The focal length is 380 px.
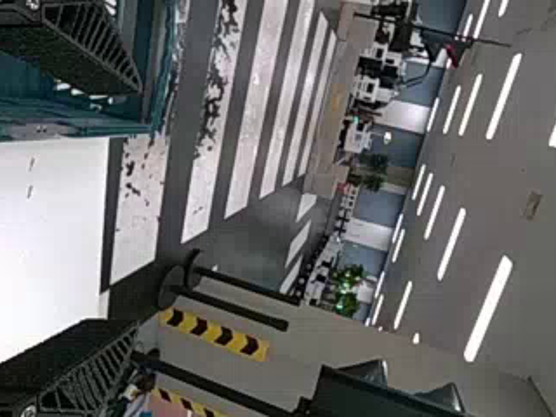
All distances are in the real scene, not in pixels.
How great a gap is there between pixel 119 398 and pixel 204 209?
137.1 cm

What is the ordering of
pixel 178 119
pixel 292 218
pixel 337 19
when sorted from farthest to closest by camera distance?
1. pixel 292 218
2. pixel 337 19
3. pixel 178 119

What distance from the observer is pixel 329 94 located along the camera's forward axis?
6633 mm

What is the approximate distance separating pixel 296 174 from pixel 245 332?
3.491 meters

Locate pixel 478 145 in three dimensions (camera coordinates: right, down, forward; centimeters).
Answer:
(333.6, -105.6, 618.2)

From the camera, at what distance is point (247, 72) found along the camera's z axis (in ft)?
9.664

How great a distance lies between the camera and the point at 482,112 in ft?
21.536

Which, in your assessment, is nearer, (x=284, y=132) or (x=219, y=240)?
(x=219, y=240)

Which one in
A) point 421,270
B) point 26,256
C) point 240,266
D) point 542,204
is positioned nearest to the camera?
point 26,256

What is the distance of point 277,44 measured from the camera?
3422 millimetres

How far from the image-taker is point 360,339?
2.876 metres

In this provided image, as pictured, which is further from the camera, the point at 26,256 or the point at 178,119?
the point at 178,119

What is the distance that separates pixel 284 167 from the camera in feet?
16.304

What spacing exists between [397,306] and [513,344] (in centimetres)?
605.5

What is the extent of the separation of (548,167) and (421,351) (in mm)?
2183

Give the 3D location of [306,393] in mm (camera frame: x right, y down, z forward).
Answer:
(188, 1215, 2462)

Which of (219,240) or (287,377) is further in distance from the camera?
(219,240)

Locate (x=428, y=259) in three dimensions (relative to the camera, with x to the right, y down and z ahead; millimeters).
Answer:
(3012, 1030, 7498)

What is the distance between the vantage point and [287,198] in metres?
5.765

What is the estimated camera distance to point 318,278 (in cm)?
1025.9

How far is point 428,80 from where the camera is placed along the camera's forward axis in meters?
13.463

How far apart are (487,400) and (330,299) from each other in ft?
28.277

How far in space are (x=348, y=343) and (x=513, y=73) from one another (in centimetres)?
484.8
